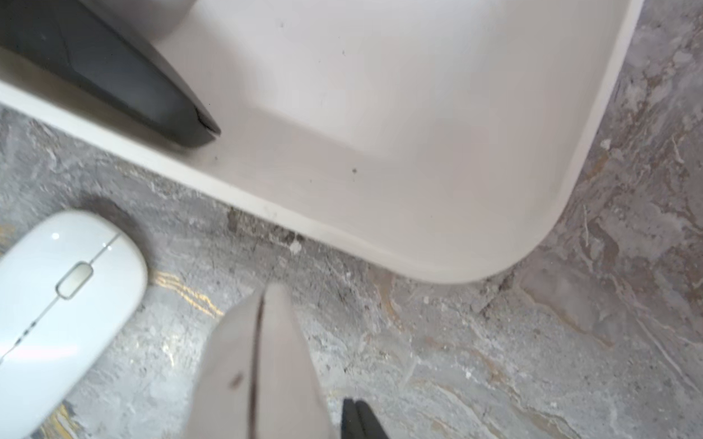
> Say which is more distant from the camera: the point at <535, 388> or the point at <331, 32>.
the point at <535, 388>
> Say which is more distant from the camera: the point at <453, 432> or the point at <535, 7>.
the point at <453, 432>
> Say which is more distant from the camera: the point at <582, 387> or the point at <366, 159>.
the point at <582, 387>
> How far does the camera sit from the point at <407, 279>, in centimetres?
21.5 centimetres
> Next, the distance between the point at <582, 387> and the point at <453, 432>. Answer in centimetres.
8.2 centimetres
